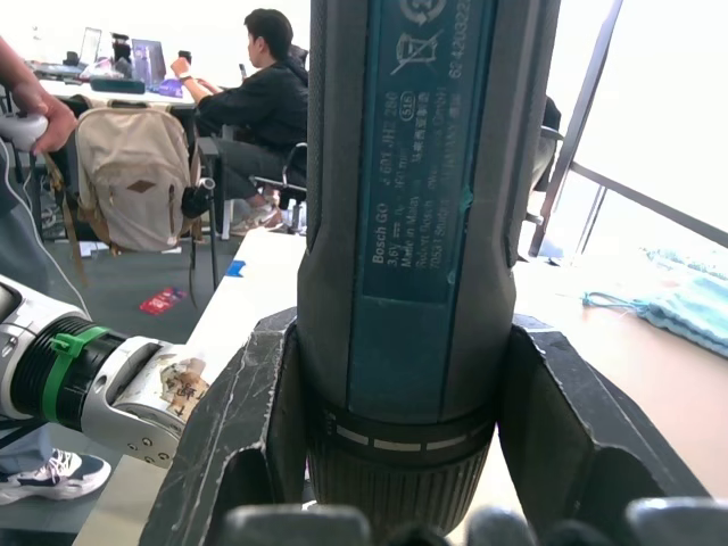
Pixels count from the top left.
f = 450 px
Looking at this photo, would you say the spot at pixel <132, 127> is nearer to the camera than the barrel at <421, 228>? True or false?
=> False.
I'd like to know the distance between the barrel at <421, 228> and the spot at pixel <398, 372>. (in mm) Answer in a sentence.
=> distance from the barrel at <421, 228> to the spot at pixel <398, 372> is roughly 23 millimeters
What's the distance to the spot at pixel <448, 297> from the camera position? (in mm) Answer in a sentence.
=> In this image, the depth of the spot at pixel <448, 297> is roughly 65 millimeters.
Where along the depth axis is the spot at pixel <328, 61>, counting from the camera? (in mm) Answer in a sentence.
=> The distance between the lens and the spot at pixel <328, 61> is 60 millimeters.
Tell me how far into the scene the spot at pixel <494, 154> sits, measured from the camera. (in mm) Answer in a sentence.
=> From the viewpoint of this photo, the spot at pixel <494, 154> is 61 millimeters away.
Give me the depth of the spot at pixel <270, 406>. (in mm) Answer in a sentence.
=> Along the camera's viewing axis, the spot at pixel <270, 406> is 60 millimeters out.
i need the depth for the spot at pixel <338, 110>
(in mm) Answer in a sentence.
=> The camera depth at the spot at pixel <338, 110> is 61 millimeters.
